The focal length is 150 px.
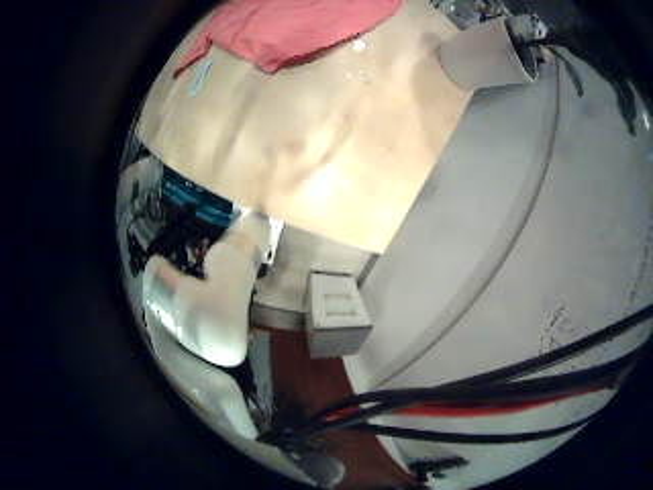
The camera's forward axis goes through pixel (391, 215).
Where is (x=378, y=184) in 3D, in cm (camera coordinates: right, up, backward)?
(-3.1, 7.4, -36.1)

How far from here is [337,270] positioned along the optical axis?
1288mm

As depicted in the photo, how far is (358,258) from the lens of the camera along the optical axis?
1.330 meters

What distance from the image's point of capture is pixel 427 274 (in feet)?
2.727

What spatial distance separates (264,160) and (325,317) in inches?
38.65

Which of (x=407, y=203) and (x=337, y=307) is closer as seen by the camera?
(x=407, y=203)

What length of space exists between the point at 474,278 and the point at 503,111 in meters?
1.020

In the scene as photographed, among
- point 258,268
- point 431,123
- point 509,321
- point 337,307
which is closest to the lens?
point 258,268

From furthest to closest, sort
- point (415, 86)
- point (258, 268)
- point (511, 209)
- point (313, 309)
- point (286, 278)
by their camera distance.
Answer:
1. point (286, 278)
2. point (313, 309)
3. point (511, 209)
4. point (415, 86)
5. point (258, 268)

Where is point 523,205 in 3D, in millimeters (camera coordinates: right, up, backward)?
(587, 47, -548)

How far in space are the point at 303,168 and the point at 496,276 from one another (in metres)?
0.776

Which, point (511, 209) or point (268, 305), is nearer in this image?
point (511, 209)

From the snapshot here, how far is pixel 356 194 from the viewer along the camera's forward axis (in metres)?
0.347

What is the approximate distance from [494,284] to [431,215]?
0.537m

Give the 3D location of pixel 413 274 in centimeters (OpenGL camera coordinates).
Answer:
(13.3, -36.4, -90.7)

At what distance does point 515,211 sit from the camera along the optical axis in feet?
1.875

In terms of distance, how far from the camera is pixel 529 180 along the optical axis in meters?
0.542

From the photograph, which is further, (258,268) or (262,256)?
(262,256)

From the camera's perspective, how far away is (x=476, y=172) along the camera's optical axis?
0.780 meters

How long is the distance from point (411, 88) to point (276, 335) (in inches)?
72.78

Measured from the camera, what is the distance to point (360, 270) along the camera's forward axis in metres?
1.387

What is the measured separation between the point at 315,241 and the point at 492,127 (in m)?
1.482

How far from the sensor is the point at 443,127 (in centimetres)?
37.4
